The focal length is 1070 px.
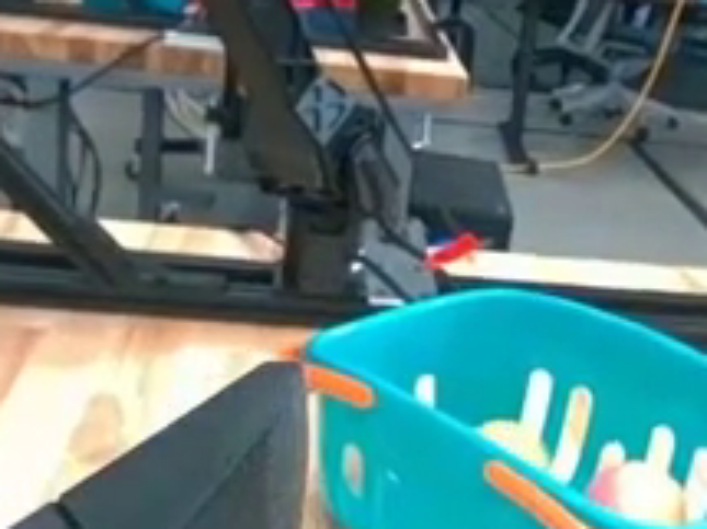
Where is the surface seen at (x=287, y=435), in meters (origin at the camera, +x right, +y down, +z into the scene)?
(-0.005, 0.015, 0.093)

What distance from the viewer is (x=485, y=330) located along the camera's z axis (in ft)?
2.014

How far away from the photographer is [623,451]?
1.829 ft

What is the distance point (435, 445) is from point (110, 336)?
0.332 metres

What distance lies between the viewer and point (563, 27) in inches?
192.25

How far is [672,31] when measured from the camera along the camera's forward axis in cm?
455.9

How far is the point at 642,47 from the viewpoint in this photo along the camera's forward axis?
194.46 inches

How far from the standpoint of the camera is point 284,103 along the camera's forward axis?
66.4 cm

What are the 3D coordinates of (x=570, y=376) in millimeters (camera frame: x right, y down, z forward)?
(122, 62, 588)

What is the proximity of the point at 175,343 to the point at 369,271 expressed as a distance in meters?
0.143

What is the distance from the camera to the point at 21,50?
172.9 centimetres

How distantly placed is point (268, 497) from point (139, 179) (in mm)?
2738

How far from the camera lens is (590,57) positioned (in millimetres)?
4883

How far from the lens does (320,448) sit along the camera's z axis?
1.733 ft

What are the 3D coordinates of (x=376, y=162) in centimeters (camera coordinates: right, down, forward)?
(1.7, -6.9, 72.1)
